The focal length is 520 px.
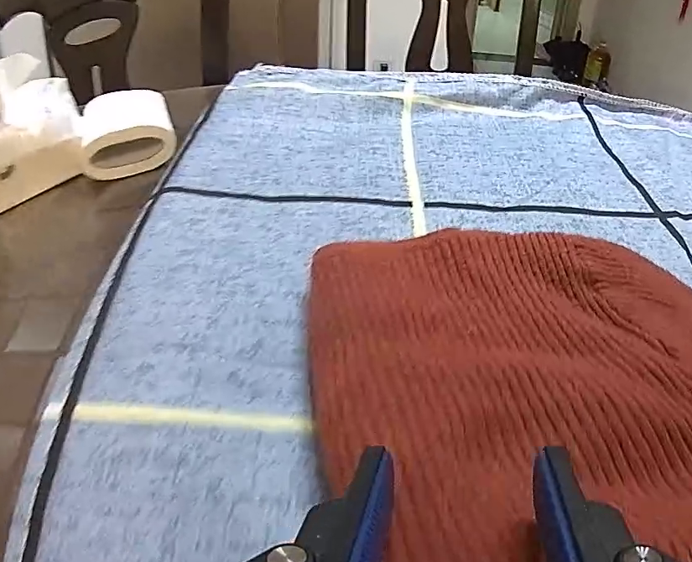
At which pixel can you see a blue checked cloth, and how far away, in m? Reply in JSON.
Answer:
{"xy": [229, 286], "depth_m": 0.247}

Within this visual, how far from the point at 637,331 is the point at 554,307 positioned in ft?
0.118

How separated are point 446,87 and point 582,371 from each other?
0.334 meters

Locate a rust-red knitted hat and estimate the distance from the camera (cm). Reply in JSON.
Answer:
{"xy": [533, 420], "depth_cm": 14.8}

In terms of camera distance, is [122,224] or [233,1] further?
[233,1]

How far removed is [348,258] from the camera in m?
0.225

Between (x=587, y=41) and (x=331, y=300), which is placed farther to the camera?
(x=587, y=41)

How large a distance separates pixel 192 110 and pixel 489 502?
18.23 inches

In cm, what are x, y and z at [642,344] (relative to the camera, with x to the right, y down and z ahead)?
(11.1, 2.3, 17.1)

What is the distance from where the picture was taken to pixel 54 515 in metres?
0.159

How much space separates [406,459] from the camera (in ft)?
0.454

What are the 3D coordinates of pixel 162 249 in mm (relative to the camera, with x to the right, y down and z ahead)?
(-100, -18, 267)

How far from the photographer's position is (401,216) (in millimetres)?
297

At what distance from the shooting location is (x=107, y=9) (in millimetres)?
602

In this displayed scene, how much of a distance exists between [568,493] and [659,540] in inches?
2.32

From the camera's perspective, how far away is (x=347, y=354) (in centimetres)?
17.8

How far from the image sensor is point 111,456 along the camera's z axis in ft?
0.584

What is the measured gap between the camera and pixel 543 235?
23.1 cm

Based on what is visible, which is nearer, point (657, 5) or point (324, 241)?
point (324, 241)
